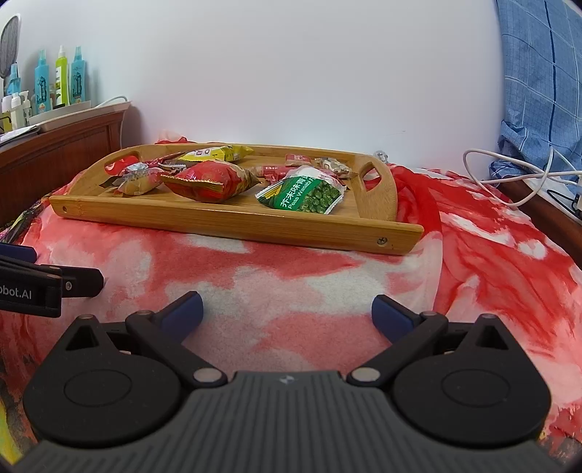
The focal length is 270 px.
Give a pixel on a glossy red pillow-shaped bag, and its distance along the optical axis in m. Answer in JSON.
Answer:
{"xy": [213, 181], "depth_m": 0.211}

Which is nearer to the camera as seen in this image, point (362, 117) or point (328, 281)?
point (328, 281)

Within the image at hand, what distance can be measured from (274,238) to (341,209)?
0.259 ft

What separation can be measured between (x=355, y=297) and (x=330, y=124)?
49.6 centimetres

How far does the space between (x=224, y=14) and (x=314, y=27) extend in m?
0.210

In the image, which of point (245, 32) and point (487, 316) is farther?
point (245, 32)

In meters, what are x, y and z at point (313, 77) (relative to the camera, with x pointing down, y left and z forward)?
(-0.337, -0.052, 0.519)

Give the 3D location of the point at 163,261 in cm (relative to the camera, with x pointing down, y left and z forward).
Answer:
(2.0, 9.0, 18.0)

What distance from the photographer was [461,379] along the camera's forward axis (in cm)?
4.8

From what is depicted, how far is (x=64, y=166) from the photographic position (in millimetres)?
390

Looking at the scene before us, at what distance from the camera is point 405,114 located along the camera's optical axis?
0.525 m

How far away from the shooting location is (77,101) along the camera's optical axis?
0.501m

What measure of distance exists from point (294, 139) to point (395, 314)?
0.548 m

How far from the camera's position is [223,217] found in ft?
0.649

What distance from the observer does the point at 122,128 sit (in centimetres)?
62.0

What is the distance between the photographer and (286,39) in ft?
1.579

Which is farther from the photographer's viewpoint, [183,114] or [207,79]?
[183,114]

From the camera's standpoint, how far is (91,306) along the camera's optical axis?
0.134 metres
